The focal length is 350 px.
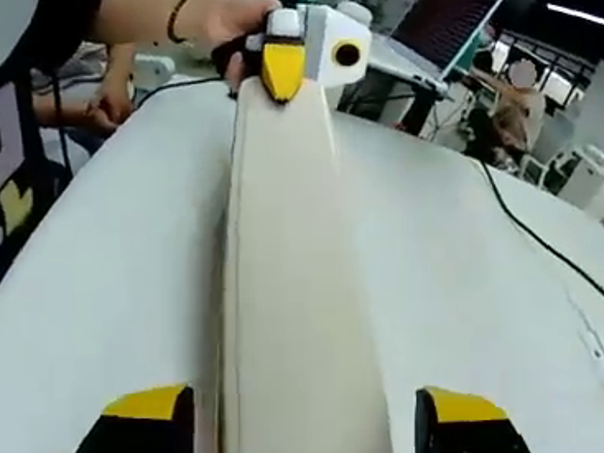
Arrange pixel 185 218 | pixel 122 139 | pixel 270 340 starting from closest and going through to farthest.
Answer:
pixel 270 340 → pixel 185 218 → pixel 122 139

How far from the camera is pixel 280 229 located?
0.143 meters

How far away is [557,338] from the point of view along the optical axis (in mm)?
292

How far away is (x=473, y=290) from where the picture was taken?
31.2cm

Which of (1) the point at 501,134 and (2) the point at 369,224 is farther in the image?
(1) the point at 501,134

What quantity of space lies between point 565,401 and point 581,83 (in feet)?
19.319

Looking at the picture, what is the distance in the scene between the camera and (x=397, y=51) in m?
0.692

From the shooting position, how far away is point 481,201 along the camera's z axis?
1.646ft

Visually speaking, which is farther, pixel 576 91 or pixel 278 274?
pixel 576 91

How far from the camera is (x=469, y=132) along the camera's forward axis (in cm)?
205.5

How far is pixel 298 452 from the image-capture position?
8.9 centimetres

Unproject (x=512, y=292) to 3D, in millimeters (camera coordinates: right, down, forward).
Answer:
(237, 73, 333)

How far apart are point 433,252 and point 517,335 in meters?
0.125

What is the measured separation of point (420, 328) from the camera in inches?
9.98

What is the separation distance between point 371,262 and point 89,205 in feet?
0.809

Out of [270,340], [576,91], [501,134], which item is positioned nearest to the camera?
[270,340]

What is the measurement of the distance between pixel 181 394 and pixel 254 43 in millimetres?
242

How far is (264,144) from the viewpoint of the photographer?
176 millimetres

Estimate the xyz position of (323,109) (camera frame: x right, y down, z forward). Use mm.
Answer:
(13, -72, 204)

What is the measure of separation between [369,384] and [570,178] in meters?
3.510

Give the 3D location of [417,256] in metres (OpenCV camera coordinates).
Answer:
(0.114, 0.029, 0.328)

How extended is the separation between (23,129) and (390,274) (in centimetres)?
32.8

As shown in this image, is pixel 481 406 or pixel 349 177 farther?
pixel 349 177
